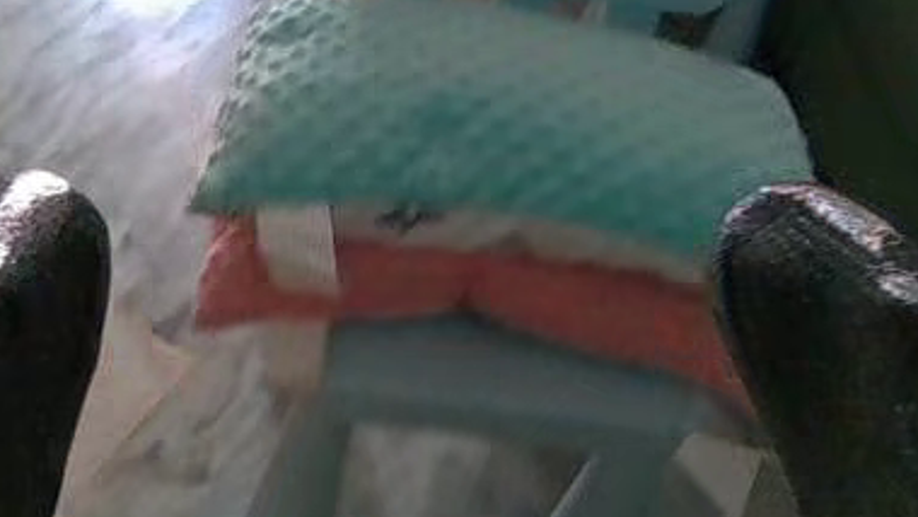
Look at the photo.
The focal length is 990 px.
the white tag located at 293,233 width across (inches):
1.9
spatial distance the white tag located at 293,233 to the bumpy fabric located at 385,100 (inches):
4.4
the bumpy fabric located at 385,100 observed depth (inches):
26.9
